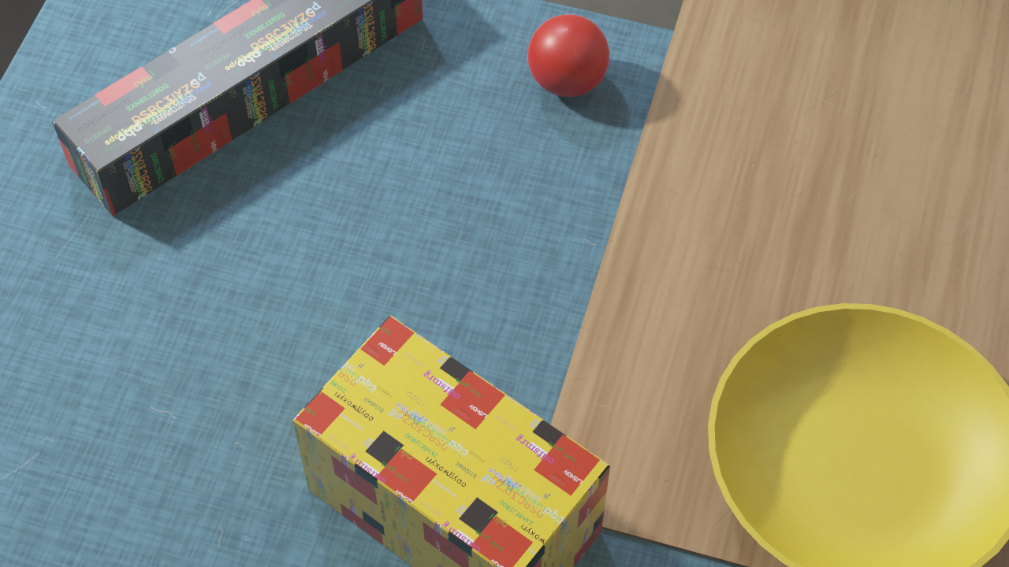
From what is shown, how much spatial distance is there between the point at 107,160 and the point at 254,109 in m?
0.087

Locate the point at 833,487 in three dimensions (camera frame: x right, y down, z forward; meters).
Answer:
(0.152, 0.094, 0.787)

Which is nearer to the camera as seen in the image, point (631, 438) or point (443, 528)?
point (443, 528)

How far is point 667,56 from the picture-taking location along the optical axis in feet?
3.027

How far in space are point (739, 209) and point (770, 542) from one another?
0.638ft

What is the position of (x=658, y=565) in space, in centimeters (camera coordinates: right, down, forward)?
(7.0, 12.8, 77.4)

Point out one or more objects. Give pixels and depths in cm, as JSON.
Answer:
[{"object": "bowl", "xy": [864, 442], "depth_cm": 79.9}, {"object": "ball", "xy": [568, 55], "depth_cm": 87.7}]

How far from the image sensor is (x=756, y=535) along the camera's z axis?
0.749 metres

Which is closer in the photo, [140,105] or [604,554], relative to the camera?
[604,554]

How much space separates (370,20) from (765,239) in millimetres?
238

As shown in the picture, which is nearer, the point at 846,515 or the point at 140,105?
the point at 846,515

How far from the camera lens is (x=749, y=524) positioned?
2.465 ft

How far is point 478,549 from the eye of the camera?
698mm

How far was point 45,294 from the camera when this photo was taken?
2.777 feet

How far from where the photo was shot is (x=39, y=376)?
82.2cm

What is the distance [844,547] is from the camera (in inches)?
30.30

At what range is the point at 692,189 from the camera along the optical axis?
878mm

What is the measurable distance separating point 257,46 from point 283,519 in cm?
25.0
